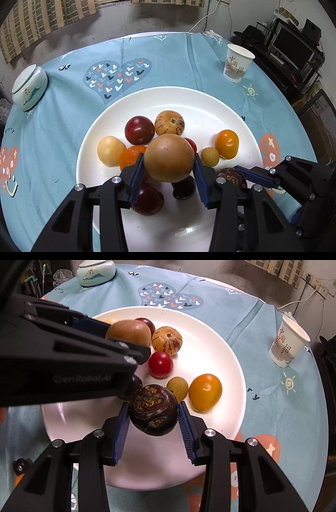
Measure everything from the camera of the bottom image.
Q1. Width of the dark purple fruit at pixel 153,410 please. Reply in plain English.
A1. The dark purple fruit at pixel 153,410 is approximately 4 centimetres in width.

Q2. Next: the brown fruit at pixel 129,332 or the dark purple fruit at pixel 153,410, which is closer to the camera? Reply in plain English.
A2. Checking the brown fruit at pixel 129,332 against the dark purple fruit at pixel 153,410, the one with less depth is the dark purple fruit.

